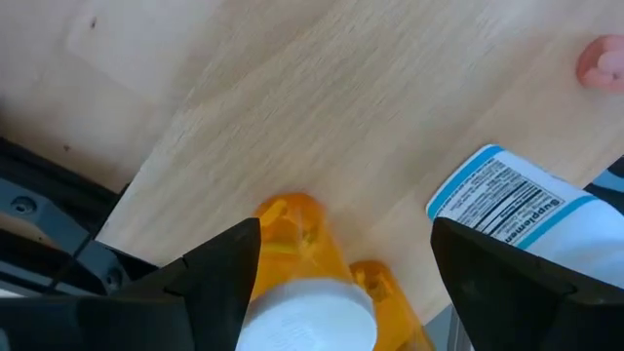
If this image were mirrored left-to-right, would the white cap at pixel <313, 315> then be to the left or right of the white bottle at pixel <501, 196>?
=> right
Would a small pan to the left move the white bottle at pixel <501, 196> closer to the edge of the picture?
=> yes
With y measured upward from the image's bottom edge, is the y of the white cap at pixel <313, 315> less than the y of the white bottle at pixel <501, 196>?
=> yes
